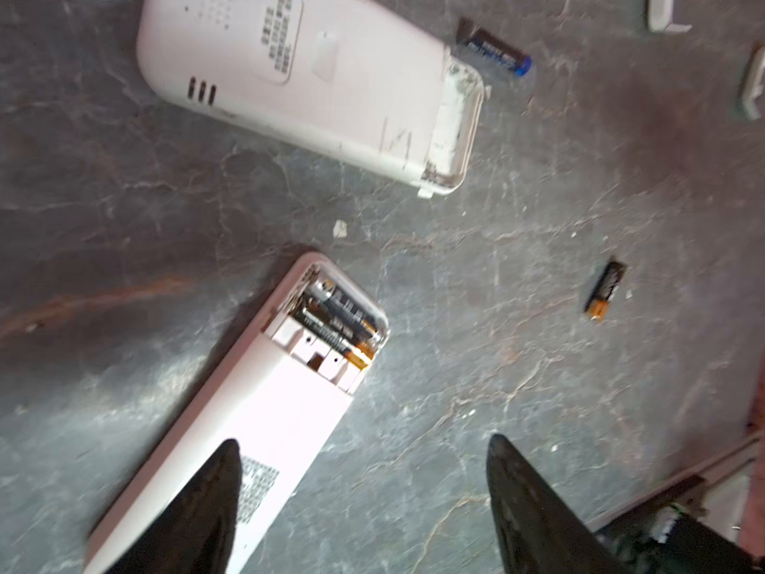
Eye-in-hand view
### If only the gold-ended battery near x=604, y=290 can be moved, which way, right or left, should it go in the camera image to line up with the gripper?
Left.

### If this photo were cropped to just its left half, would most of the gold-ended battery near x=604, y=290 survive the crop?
No.

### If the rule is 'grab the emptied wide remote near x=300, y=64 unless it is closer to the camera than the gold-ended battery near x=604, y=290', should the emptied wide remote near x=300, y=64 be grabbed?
No.

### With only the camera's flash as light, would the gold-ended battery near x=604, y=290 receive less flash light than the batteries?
Yes.

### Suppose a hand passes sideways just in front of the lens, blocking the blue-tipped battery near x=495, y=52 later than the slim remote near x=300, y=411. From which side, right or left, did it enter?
Left.

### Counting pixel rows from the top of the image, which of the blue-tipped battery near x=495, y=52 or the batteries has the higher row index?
The batteries.

